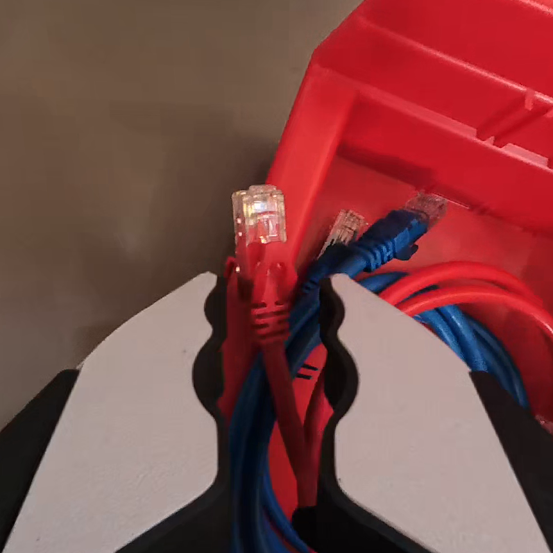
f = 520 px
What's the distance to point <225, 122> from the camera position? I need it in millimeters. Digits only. 201
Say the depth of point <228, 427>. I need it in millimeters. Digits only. 144
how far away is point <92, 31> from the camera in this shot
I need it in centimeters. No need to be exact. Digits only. 20
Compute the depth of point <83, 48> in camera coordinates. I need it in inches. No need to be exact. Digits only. 8
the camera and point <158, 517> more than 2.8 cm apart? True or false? true
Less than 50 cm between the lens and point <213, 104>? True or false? true
